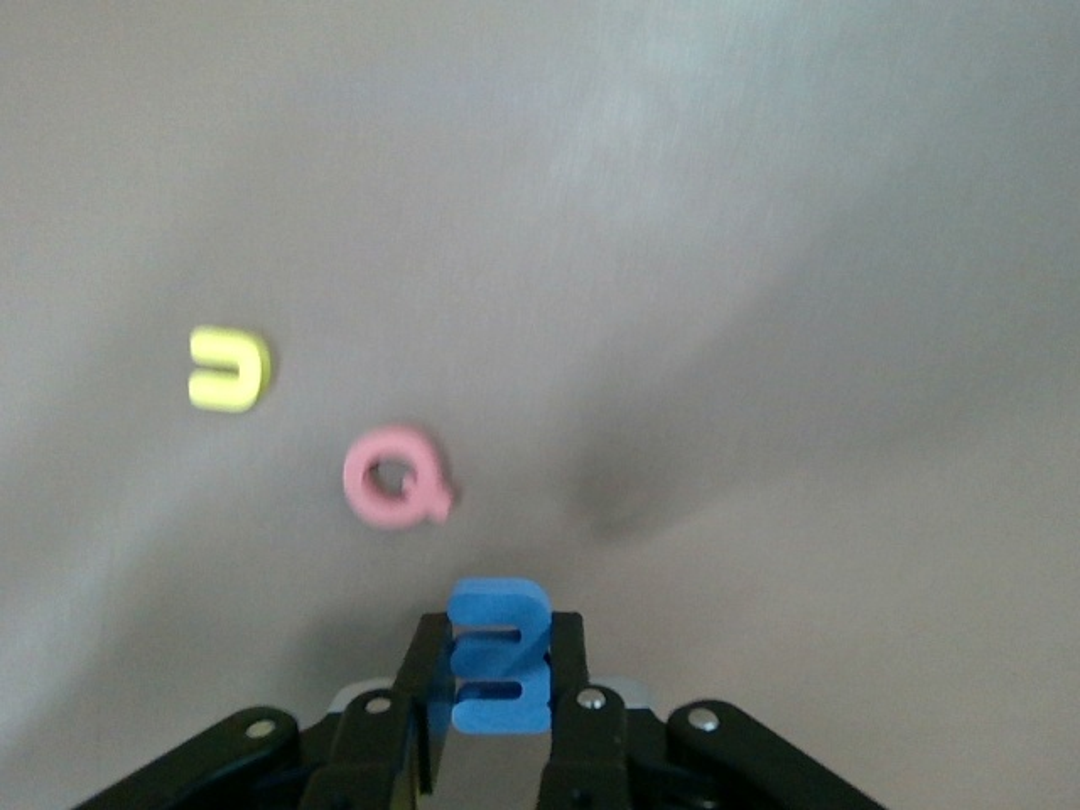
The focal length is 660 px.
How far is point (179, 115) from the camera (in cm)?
21.0
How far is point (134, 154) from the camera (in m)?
0.21
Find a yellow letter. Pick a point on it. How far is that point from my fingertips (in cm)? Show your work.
Where the fingertips would meet: at (500, 645), depth ≈ 16.4 cm
Yellow letter: at (230, 388), depth ≈ 21.6 cm
Forward = object depth - fingertip depth = 21.6 - 16.4 = 5.2 cm
Right of the fingertips ≈ -9.3 cm
Down from the fingertips ≈ -6.6 cm
Straight-line distance = sqrt(forward^2 + right^2 + down^2) = sqrt(5.2^2 + (-9.3)^2 + (-6.6)^2) = 12.5 cm
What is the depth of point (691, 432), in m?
0.22
